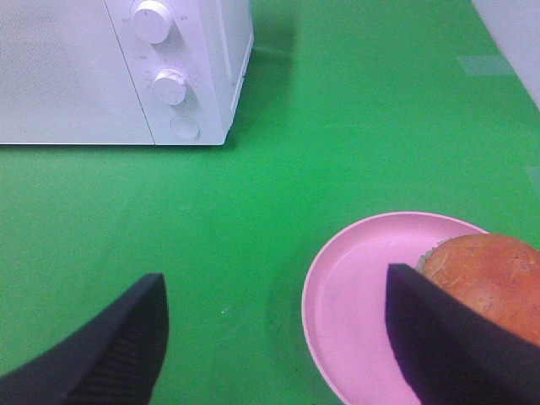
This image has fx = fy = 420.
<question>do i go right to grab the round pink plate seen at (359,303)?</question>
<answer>Yes.</answer>
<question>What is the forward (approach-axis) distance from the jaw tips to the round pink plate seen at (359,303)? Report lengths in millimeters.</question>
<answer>222 millimeters.</answer>
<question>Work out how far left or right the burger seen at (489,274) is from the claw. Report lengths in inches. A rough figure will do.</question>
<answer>Right: 6 inches.</answer>
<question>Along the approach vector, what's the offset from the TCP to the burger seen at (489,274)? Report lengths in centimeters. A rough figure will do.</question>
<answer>14 centimeters.</answer>
